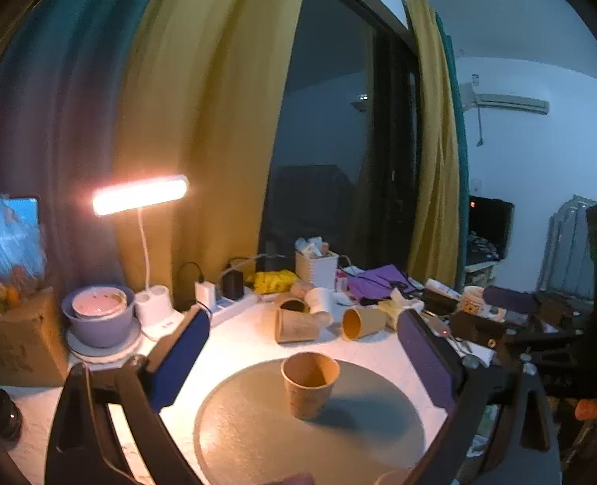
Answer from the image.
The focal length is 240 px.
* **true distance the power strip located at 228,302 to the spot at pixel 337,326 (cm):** 26.8
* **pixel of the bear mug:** Not in the image
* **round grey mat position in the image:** 264,434
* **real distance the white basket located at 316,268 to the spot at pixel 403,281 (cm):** 29.4
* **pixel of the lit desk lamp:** 140,196
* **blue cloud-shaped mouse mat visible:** No
